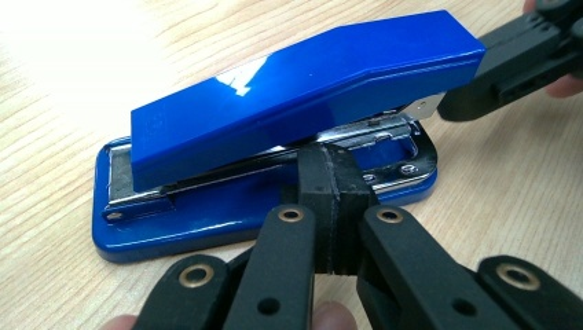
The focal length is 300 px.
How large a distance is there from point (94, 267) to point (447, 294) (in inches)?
4.31

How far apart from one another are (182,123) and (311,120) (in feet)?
0.124

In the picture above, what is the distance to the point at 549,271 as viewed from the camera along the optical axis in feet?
0.368

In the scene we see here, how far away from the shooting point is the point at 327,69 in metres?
0.084

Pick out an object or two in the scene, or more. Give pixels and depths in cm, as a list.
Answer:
- stapler [296, 88]: 8.3 cm

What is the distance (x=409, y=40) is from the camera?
0.288 ft

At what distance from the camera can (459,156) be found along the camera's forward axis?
140mm

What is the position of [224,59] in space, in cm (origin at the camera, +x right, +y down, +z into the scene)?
(-3.8, -6.0, 16.8)

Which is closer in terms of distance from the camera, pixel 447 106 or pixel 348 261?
pixel 348 261

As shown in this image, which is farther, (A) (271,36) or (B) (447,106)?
(A) (271,36)

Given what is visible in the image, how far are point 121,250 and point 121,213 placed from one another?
0.47 inches

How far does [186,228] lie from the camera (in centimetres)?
10.0

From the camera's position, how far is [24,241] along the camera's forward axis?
0.105 m

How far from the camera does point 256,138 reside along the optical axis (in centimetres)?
8.6

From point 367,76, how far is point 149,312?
7.2 cm

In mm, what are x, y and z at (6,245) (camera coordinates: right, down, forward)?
(-100, 28, 103)

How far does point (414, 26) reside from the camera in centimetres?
9.2

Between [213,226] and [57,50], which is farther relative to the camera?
[57,50]
